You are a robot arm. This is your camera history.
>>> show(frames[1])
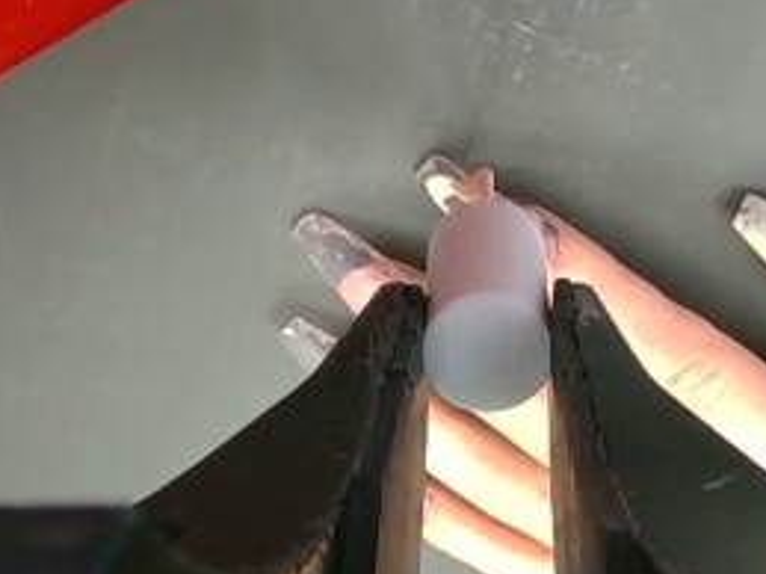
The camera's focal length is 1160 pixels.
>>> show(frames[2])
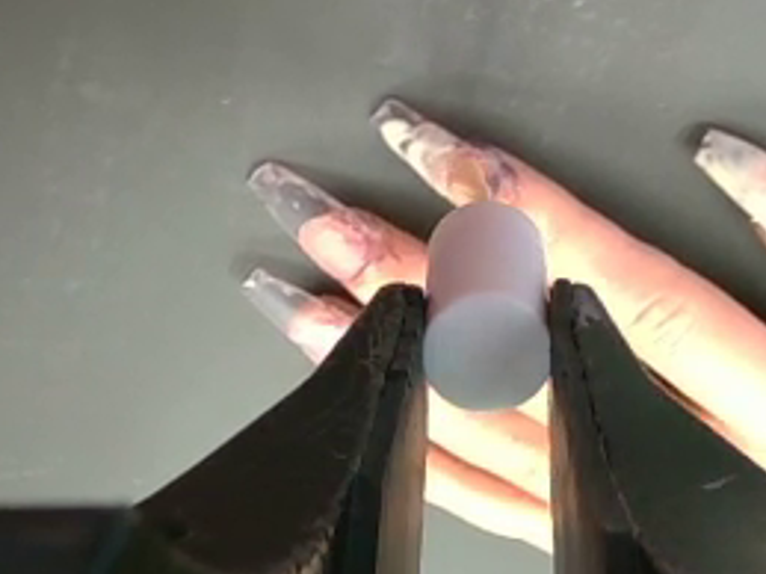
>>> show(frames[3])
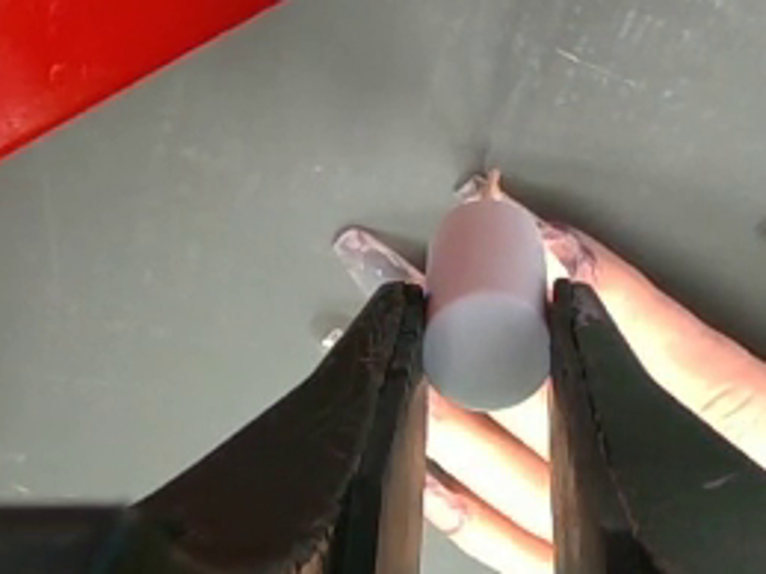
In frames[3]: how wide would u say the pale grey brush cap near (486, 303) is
13mm
